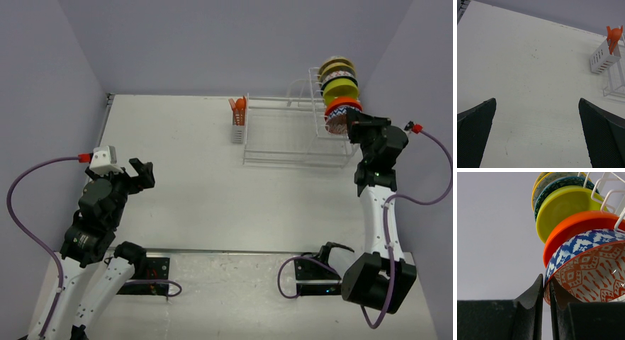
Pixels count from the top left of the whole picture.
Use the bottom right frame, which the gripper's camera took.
Operator: Straight-line distance, the orange bowl at (580, 224) to the dark blue patterned bowl at (556, 184)? Round it.
Robot: 4 in.
Operator: I'd like the distance from the camera to the dark blue patterned bowl at (556, 184). Round it.
Robot: 9 in.
Operator: Depth reading at point (566, 207)? Round it.
Robot: 9 in.
Operator: What's the distance to the cream-yellow bowl at (538, 184) from the camera position? Round it.
Robot: 10 in.
Operator: Say which is more distant from the camera: the orange bowl at (580, 224) or point (548, 251).
Robot: Point (548, 251).
